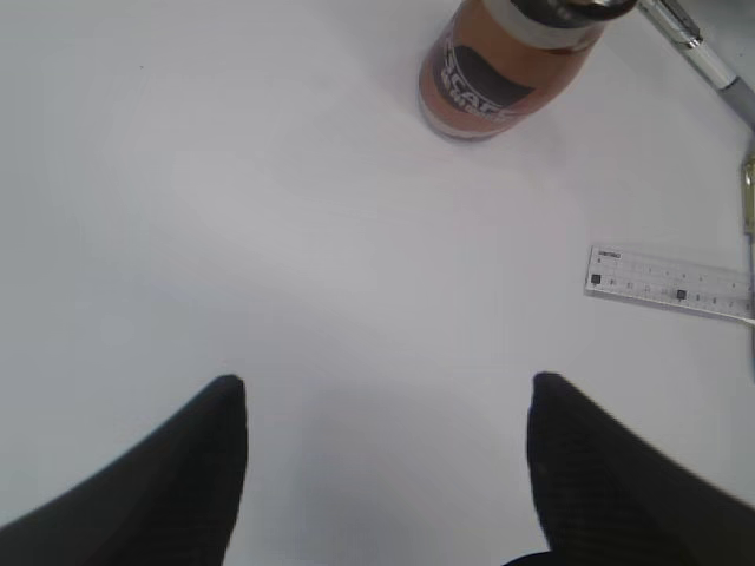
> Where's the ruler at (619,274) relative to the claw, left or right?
right
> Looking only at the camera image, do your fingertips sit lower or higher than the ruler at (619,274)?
lower
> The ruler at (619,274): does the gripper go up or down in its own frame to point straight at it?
down
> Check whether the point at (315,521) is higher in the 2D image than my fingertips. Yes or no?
no
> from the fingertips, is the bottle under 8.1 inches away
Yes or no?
yes
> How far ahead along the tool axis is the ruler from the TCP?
8.1 inches
